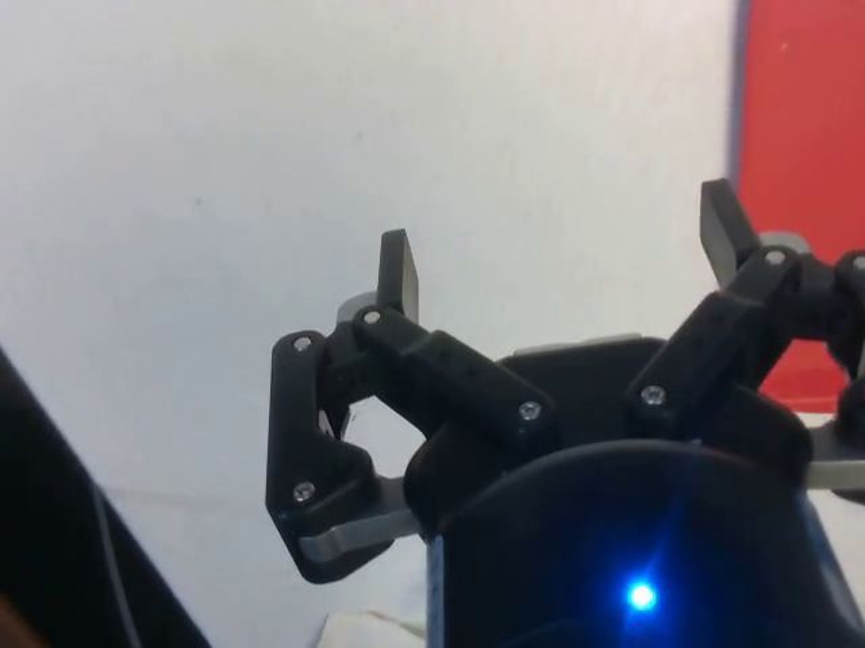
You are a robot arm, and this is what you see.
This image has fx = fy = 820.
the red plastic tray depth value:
53.9 centimeters
